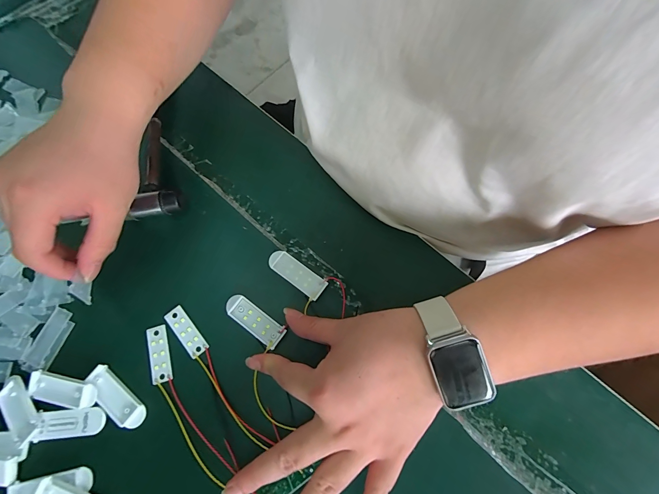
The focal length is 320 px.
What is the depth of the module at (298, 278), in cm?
28.6
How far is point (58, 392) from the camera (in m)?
0.252
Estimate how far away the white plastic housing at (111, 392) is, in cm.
25.7
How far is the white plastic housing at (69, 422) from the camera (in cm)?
24.9
